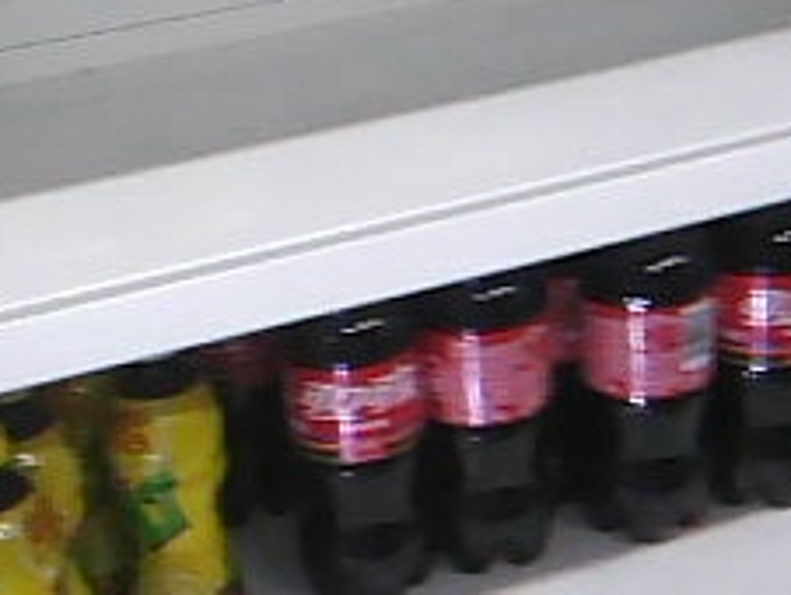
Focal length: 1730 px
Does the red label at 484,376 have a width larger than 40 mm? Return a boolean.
True
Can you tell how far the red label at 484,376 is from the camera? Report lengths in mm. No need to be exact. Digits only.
970
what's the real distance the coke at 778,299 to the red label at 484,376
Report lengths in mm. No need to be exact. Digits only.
180
